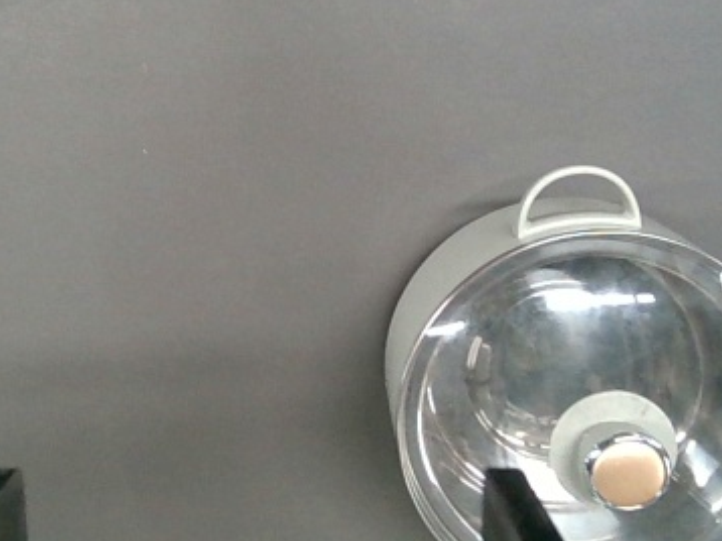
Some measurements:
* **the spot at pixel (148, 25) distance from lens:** 55.2 cm
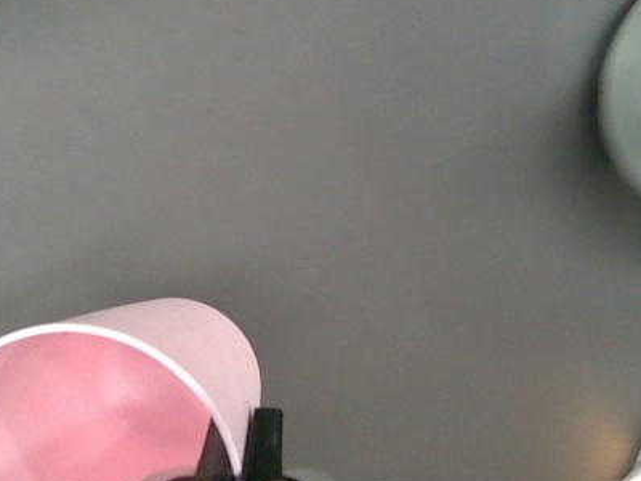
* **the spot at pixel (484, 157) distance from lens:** 60.0 cm
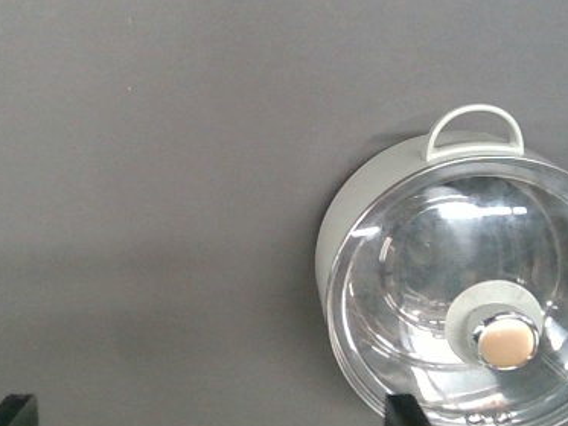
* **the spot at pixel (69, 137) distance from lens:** 55.9 cm
